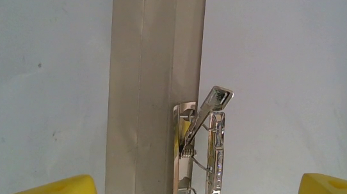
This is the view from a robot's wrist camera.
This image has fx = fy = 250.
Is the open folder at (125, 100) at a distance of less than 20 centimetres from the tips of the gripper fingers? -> Yes.
